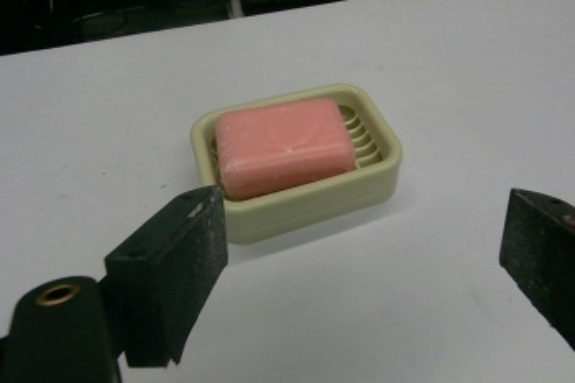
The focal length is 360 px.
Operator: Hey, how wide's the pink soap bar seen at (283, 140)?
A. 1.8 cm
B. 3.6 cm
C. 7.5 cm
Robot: C.
